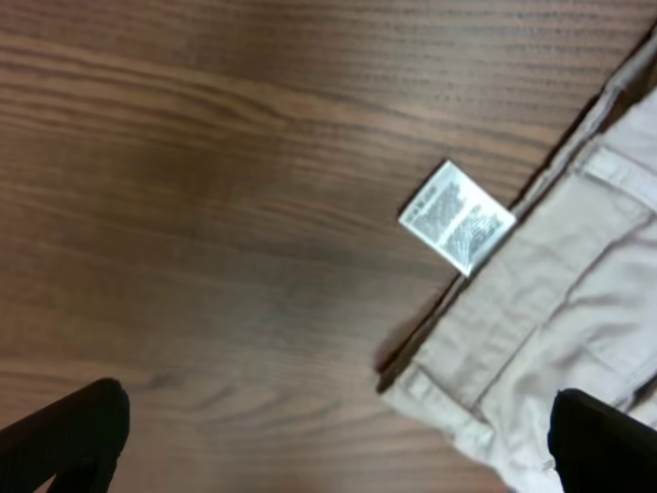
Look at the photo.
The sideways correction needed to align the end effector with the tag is 5.4 cm right.
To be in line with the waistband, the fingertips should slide 7.5 cm right.
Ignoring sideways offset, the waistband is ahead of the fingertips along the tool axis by 12.2 cm.
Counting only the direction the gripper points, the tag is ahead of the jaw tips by 13.0 cm.
